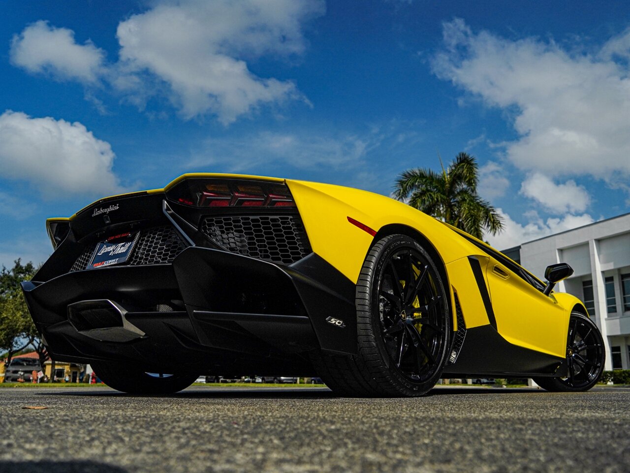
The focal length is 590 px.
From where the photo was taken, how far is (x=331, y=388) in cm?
359

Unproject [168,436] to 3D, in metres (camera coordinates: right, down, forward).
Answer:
(-0.40, 0.54, 1.60)

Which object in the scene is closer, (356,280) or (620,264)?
(356,280)

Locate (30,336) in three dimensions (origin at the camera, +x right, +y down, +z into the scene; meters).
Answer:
(-18.01, 6.30, 37.44)

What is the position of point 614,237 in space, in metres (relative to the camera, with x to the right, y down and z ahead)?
(15.63, 0.06, 30.89)

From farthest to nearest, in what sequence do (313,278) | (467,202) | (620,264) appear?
(620,264) → (467,202) → (313,278)

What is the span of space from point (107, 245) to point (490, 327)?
274 centimetres

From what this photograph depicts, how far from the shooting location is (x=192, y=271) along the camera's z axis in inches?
123

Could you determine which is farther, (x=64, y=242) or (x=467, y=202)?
(x=467, y=202)

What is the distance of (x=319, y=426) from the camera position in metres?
1.81

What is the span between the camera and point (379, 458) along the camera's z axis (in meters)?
1.30

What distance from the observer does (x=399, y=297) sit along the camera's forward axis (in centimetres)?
372

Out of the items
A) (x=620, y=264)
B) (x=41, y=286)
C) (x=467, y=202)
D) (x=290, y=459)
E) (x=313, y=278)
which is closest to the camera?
(x=290, y=459)

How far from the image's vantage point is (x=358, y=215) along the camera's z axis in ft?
11.3

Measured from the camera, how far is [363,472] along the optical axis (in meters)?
1.17

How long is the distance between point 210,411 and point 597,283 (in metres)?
32.7

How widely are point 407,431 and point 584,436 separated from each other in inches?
19.2

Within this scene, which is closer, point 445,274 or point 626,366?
point 445,274

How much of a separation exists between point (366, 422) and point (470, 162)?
19.3 meters

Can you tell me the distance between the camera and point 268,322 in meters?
3.14

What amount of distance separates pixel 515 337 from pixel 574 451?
134 inches

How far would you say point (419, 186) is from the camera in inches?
792

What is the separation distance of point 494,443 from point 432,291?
2487 millimetres
